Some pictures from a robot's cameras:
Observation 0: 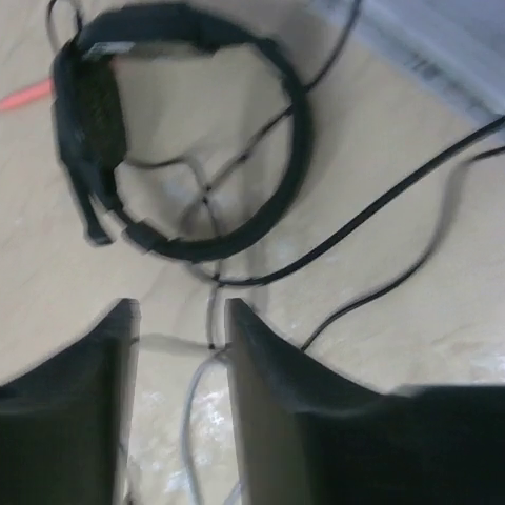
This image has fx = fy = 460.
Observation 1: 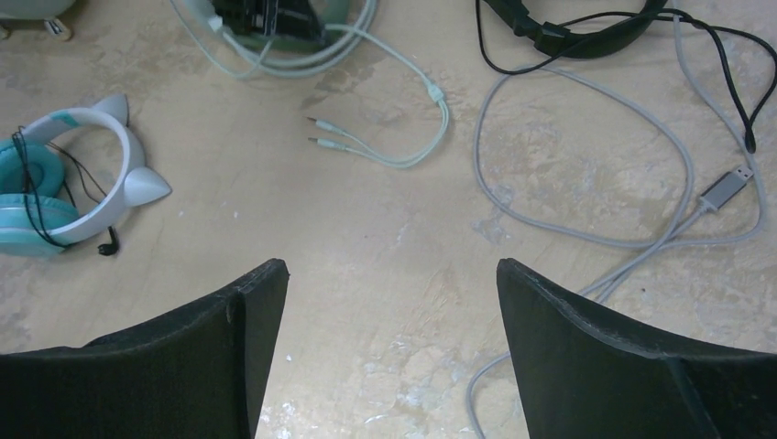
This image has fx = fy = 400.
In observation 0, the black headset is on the left.
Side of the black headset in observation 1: right.
